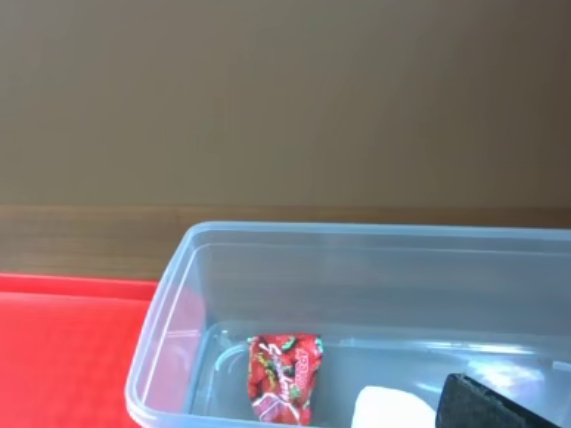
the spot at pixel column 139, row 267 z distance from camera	47.9 cm
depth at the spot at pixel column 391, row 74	56.2 cm
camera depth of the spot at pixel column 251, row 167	60.3 cm
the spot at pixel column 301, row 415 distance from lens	30.8 cm
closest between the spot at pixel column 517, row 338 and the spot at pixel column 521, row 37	the spot at pixel column 517, row 338
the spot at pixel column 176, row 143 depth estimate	58.6 cm
